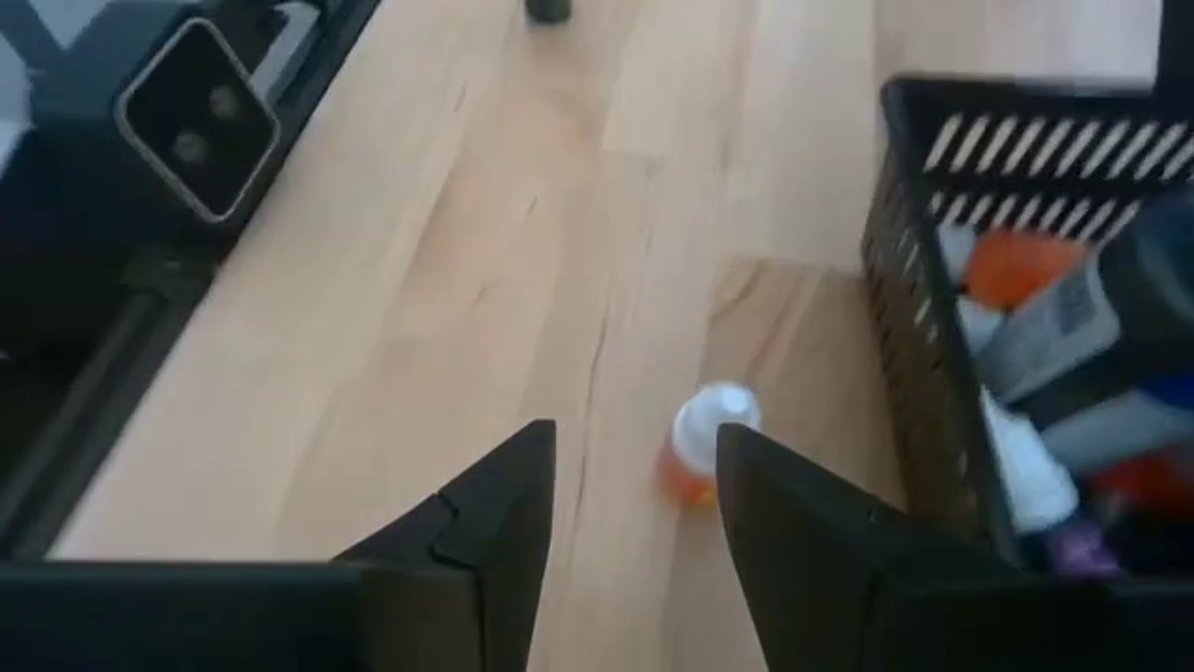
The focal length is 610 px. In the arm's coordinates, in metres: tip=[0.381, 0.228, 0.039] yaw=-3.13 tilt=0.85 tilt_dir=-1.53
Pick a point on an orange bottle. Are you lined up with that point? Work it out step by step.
Orange bottle: pixel (700, 445)
Where the gripper would land if lowered straight down: (639, 504)
Error right in the image ≈ 0.010 m
Error up in the image ≈ 0.003 m
Image right, in the arm's axes = (cos(yaw), sin(yaw)) = (cos(-3.13), sin(-3.13)) = (-1.000, -0.012)
Image up, in the arm's axes = (-sin(yaw), cos(yaw)) = (0.012, -1.000)
Move = error right · image right + error up · image up = 0.010 · (-1.000, -0.012) + 0.003 · (0.012, -1.000) = (-0.010, -0.003) m
New position = tip + move = (0.381, 0.228) + (-0.010, -0.003) = (0.371, 0.225) m
Length of the move = √((-0.010)² + (-0.003)²) = 0.010 m
Lined up (within 0.02 m)? 0.010 < 0.02, so yes
